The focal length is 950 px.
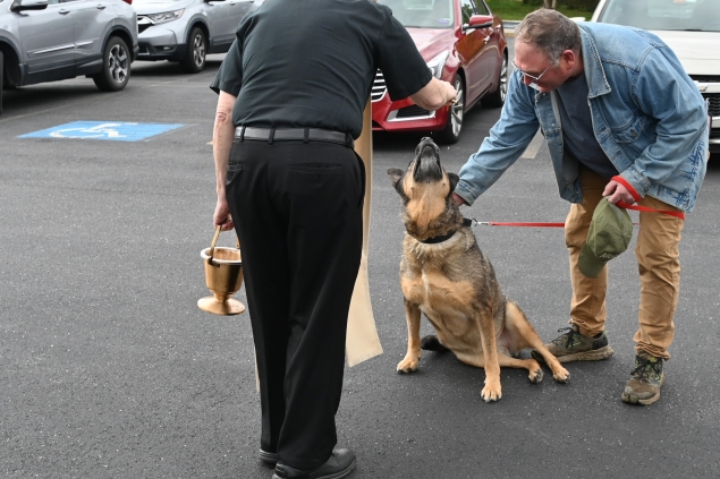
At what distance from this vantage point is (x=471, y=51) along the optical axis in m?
11.4

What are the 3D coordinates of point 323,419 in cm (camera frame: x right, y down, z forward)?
(-13, 66, 352)

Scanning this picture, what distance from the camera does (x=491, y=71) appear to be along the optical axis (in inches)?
498

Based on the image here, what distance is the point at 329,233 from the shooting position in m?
3.31

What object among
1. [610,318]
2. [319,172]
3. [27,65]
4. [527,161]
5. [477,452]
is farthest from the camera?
[27,65]

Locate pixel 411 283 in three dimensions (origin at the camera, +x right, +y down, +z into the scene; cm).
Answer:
(23, 20, 430)

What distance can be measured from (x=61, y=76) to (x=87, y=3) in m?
1.25

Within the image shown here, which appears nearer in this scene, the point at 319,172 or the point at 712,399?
the point at 319,172

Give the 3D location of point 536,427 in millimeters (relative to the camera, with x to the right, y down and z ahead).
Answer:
(754, 801, 4042)

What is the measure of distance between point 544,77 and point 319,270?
133 cm

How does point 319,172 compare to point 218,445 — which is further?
point 218,445

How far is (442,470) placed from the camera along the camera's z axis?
12.1 feet

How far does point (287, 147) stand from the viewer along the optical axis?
321cm

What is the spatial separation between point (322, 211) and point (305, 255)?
7.1 inches

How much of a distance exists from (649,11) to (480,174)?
7.02 metres

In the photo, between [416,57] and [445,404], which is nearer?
[416,57]

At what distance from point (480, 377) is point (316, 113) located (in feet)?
6.22

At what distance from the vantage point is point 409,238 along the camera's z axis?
4.25 meters

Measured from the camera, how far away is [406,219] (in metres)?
4.14

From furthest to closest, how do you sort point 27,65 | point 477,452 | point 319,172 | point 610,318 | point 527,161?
point 27,65, point 527,161, point 610,318, point 477,452, point 319,172

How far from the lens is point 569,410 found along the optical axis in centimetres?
421

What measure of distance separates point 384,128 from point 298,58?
22.2ft

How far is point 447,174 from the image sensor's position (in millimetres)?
4139
